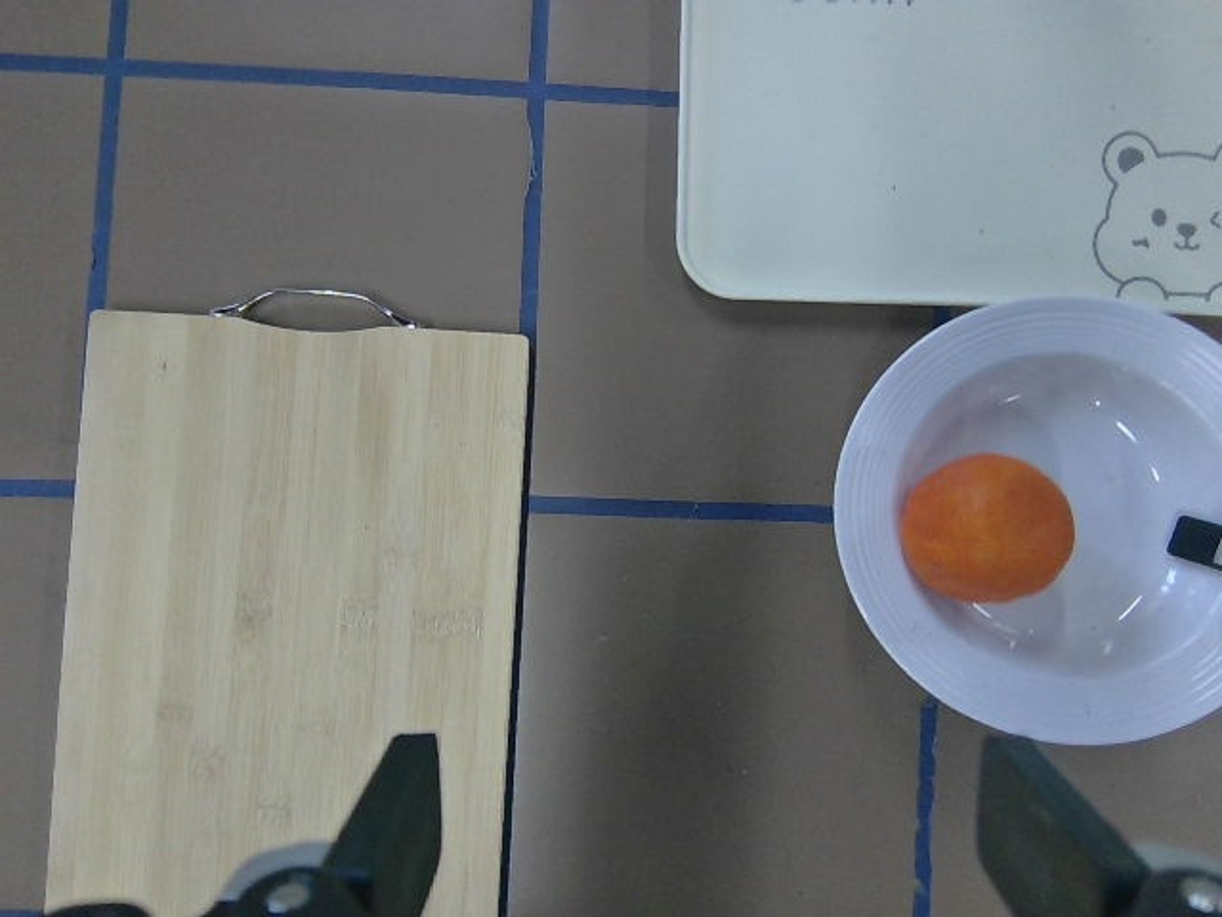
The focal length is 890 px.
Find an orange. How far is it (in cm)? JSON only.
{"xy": [986, 524], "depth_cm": 47.0}
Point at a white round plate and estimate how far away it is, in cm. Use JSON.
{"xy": [1096, 390], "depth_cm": 49.7}
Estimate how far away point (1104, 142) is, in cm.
53.1
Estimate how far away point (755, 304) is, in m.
0.52
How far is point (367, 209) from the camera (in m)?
0.51
